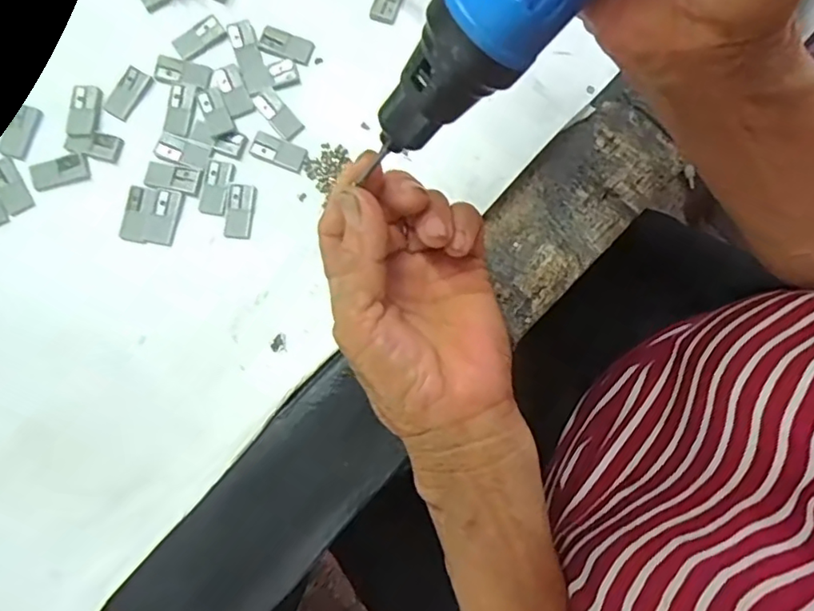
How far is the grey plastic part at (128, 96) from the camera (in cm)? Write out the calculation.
Edge pixels: (143, 72), (112, 116)
Real span ≈ 2.8 cm
Span in the image = √((143 − 112)² + (116 − 72)²) = 54 px
Focal length ≈ 570 px
Depth = focal length × real span ÷ span in the image = 570 × 2.8 ÷ 54 = 29.6 cm
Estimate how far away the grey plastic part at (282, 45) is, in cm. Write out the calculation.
Edge pixels: (260, 36), (311, 55)
Real span ≈ 2.9 cm
Span in the image = √((311 − 260)² + (55 − 36)²) = 54 px
Depth = focal length × real span ÷ span in the image = 570 × 2.9 ÷ 54 = 30.6 cm
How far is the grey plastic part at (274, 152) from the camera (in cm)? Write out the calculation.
Edge pixels: (252, 142), (304, 162)
Real span ≈ 2.9 cm
Span in the image = √((304 − 252)² + (162 − 142)²) = 56 px
Depth = focal length × real span ÷ span in the image = 570 × 2.9 ÷ 56 = 29.5 cm
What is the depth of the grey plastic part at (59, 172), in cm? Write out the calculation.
Edge pixels: (31, 179), (88, 164)
Real span ≈ 3.0 cm
Span in the image = √((88 − 31)² + (179 − 164)²) = 59 px
Depth = focal length × real span ÷ span in the image = 570 × 3.0 ÷ 59 = 29.0 cm
